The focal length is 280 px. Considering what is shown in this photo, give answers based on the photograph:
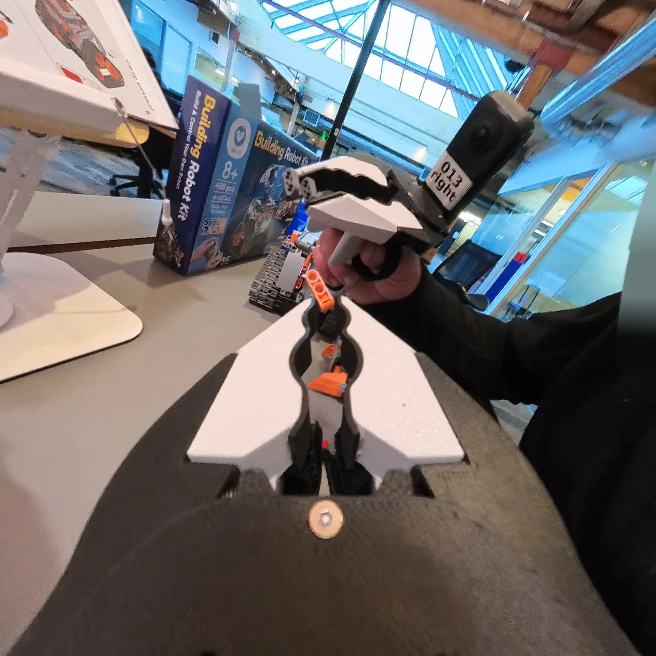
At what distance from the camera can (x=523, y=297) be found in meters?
4.188

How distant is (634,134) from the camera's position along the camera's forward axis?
3012mm

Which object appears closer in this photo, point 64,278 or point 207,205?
point 64,278

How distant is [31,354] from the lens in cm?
20.6

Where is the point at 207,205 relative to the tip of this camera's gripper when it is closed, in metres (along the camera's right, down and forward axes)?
(-0.156, -0.143, 0.204)

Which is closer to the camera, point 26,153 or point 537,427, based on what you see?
point 26,153

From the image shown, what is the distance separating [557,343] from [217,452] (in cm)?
43.0

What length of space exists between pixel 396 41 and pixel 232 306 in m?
6.777

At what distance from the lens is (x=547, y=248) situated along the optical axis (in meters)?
3.719

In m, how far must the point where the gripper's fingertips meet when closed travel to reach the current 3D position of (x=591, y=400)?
0.315

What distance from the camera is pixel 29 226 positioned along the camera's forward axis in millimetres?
340

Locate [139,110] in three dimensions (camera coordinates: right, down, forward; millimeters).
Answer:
(-176, -203, 257)

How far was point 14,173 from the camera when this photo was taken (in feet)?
0.703

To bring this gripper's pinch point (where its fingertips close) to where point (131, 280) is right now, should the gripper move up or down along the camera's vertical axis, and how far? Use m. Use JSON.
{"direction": "up", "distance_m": 0.043}

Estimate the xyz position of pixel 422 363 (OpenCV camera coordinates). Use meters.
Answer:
(0.031, 0.012, 0.090)

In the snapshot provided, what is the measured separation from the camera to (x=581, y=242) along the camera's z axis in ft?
11.915

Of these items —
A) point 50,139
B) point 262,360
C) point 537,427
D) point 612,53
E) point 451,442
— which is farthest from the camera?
point 612,53

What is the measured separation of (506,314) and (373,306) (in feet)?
15.540

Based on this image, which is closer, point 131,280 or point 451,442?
point 451,442

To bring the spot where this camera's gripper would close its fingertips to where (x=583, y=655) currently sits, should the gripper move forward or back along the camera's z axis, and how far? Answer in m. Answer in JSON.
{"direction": "back", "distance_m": 0.116}

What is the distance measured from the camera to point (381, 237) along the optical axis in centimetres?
18.5

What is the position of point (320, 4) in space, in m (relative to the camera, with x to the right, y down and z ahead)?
(-0.125, -5.782, 4.916)

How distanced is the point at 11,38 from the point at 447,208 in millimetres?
309

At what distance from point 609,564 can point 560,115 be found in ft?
15.295

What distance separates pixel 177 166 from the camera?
33.7cm

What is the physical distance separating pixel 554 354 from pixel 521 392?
0.243 ft

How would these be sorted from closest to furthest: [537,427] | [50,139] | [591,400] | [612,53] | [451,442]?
1. [451,442]
2. [50,139]
3. [591,400]
4. [537,427]
5. [612,53]
